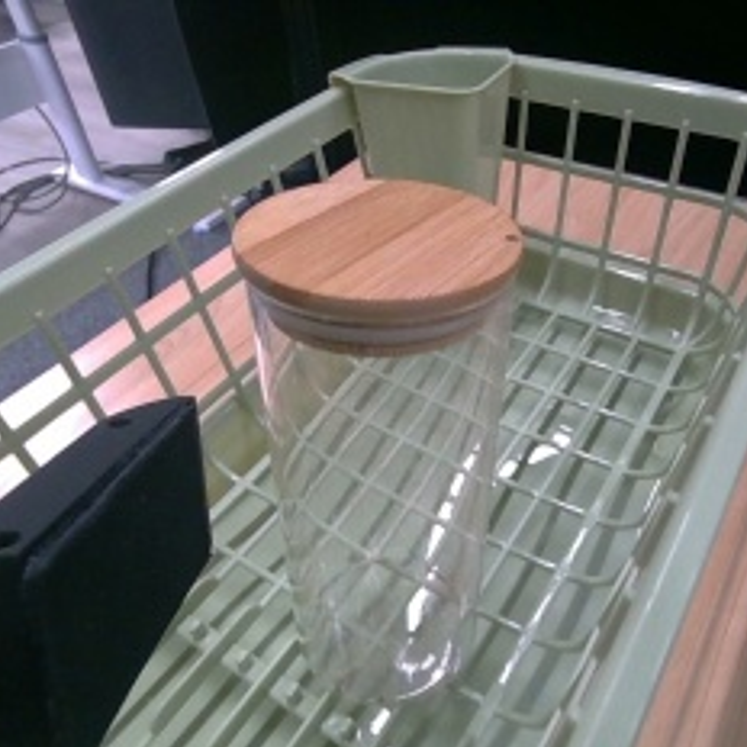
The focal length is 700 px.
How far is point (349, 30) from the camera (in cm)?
154.0
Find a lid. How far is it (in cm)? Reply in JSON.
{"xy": [375, 259], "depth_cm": 15.1}
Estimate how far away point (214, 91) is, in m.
1.539
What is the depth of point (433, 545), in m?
0.183
